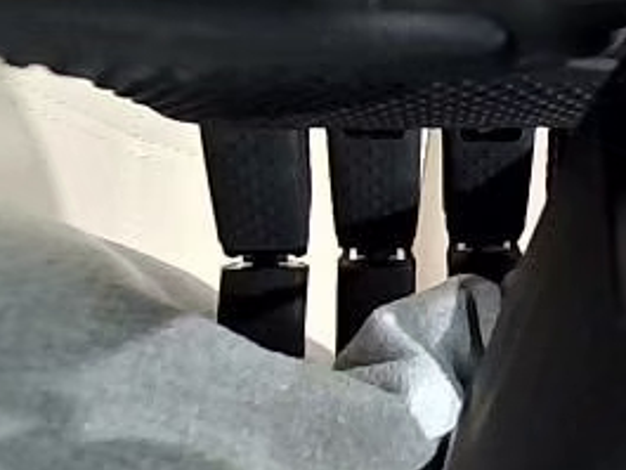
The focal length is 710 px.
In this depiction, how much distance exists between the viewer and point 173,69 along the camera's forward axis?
7.9cm

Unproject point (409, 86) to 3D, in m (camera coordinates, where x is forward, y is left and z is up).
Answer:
(0.081, -0.011, 0.017)

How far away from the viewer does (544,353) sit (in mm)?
82

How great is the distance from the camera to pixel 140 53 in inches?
3.00

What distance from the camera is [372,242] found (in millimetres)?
153

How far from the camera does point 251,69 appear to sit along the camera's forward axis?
0.08 metres

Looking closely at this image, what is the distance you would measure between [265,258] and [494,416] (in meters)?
0.07

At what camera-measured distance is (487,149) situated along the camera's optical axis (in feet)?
0.39

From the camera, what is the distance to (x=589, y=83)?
0.235 feet

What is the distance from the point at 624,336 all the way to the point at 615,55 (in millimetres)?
28

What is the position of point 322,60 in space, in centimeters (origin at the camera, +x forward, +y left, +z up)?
(7.3, -0.1, 1.8)

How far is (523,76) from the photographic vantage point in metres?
0.07

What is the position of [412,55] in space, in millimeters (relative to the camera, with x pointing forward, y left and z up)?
(70, -10, 18)

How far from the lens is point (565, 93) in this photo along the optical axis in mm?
76
